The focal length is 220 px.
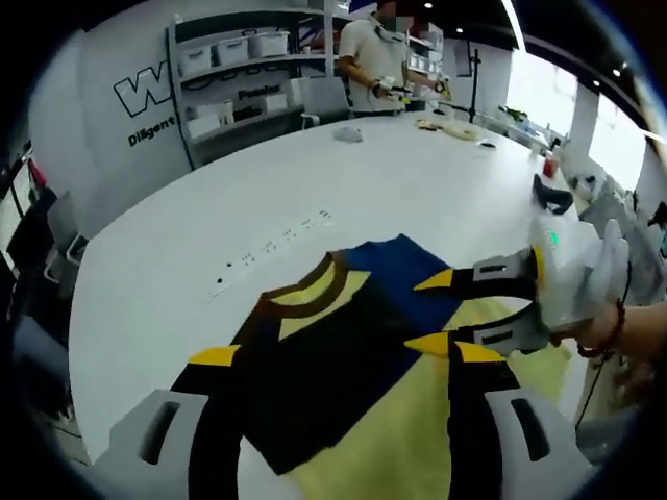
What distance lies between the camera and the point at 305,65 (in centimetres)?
199.6

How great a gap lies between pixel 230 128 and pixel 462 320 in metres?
1.94

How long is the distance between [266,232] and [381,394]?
1.046ft

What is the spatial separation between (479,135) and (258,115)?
1.72m

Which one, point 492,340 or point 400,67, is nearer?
point 492,340

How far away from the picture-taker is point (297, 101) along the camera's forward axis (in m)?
1.74

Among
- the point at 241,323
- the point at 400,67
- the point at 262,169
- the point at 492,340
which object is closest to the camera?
the point at 492,340

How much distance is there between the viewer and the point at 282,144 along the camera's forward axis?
756mm

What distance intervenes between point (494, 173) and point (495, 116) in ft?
10.33

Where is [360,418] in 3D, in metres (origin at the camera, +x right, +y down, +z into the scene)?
(0.022, 0.171, 0.176)

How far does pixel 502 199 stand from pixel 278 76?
2677mm

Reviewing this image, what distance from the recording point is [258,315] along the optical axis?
0.27 meters

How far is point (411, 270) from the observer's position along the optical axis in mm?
311

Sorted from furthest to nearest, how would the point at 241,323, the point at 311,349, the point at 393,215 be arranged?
1. the point at 393,215
2. the point at 241,323
3. the point at 311,349

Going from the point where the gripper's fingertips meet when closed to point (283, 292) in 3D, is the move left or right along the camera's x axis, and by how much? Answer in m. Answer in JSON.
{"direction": "left", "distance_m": 0.072}

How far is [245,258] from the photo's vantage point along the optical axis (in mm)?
341

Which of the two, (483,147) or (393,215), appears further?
(483,147)

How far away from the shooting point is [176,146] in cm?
157.9

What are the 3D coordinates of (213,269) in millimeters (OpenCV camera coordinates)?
(-210, 33, 326)

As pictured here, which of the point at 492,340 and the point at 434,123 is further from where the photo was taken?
the point at 434,123

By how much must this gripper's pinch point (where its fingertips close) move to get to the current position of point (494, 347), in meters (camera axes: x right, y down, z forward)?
(0.121, 0.024, 0.000)

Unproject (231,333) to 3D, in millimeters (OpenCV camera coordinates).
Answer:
(-138, 109, 247)

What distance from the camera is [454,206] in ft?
1.44

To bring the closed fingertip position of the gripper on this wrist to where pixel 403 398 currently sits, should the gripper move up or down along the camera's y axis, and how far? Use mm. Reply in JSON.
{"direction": "down", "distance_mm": 108}

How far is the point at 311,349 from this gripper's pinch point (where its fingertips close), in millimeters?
129

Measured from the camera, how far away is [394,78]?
3.087 ft

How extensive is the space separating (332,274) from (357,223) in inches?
5.04
